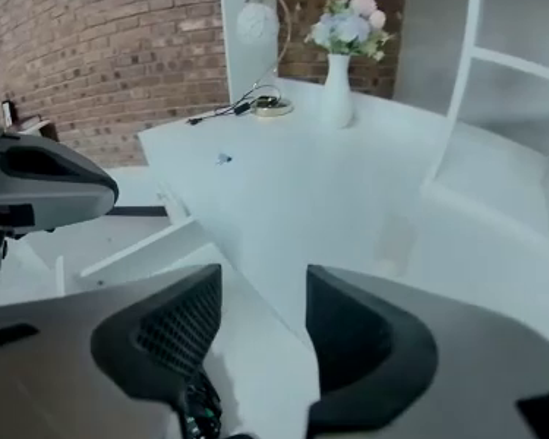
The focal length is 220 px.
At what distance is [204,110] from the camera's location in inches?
38.52

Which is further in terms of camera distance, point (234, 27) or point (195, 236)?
point (234, 27)

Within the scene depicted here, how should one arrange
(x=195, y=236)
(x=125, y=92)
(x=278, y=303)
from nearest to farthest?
(x=278, y=303) < (x=195, y=236) < (x=125, y=92)

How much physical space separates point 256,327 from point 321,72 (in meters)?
1.035

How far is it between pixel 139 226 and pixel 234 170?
50.12 inches

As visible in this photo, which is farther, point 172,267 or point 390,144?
point 390,144

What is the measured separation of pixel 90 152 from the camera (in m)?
1.105

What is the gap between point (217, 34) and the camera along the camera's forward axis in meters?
0.723

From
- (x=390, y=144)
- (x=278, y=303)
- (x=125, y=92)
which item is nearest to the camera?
(x=278, y=303)

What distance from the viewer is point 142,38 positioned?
2.269 feet

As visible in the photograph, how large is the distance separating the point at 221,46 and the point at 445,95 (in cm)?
96.6

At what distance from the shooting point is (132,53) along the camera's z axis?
733 mm

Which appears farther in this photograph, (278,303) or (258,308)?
(258,308)

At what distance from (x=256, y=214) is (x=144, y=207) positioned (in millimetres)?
1344

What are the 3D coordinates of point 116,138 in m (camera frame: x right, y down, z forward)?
(-0.925, -0.427, 1.052)

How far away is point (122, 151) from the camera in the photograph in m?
1.117

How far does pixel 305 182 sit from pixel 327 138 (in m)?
0.204

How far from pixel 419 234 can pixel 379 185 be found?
0.125 meters

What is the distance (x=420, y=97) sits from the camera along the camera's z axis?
2.473ft

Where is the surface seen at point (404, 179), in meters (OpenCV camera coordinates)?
(0.258, -0.069, 0.398)

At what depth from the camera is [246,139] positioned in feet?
1.752

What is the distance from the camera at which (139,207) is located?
1.389 meters

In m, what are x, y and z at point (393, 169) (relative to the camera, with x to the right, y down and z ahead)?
(0.249, -0.096, 0.424)
